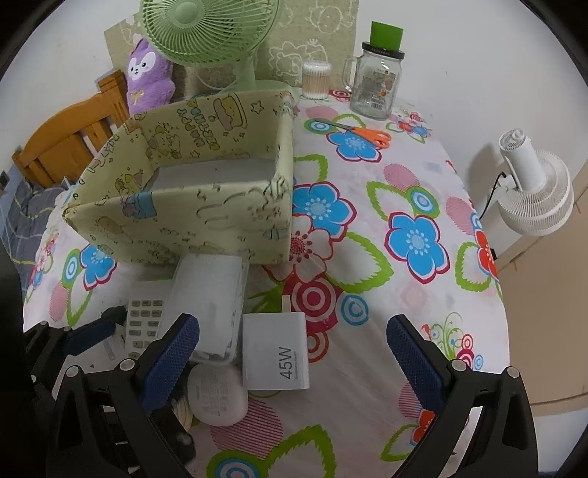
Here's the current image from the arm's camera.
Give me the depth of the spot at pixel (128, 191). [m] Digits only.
0.201
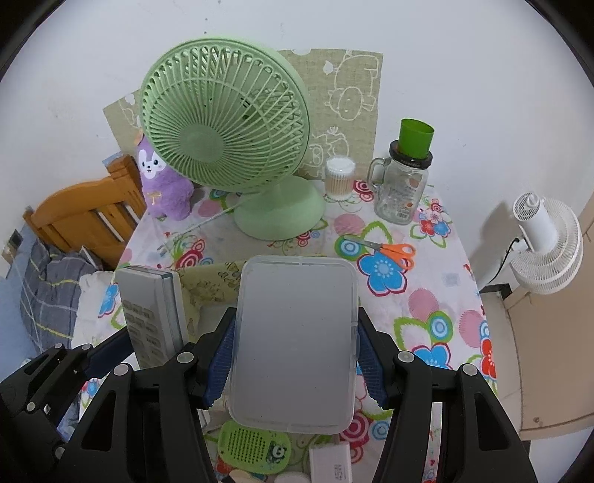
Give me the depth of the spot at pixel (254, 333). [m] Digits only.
0.098
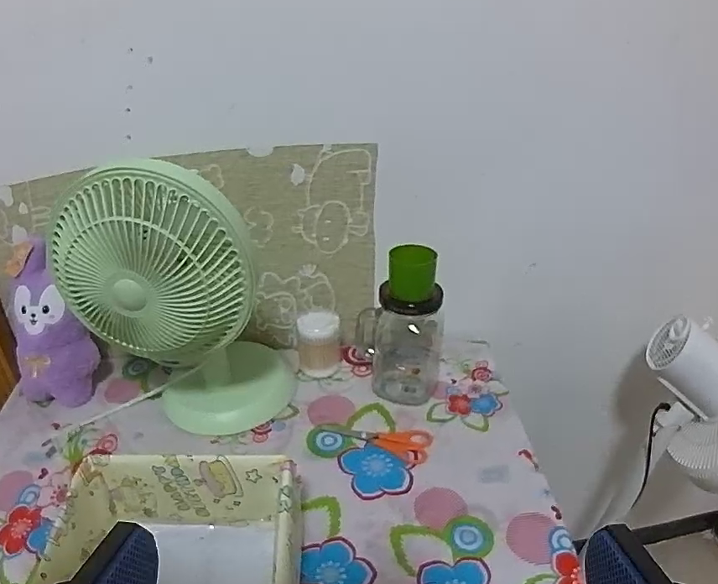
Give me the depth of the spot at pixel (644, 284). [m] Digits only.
0.735
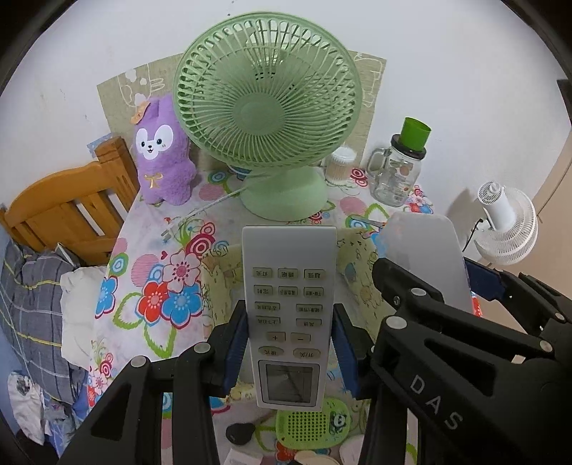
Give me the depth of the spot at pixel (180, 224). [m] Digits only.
0.374
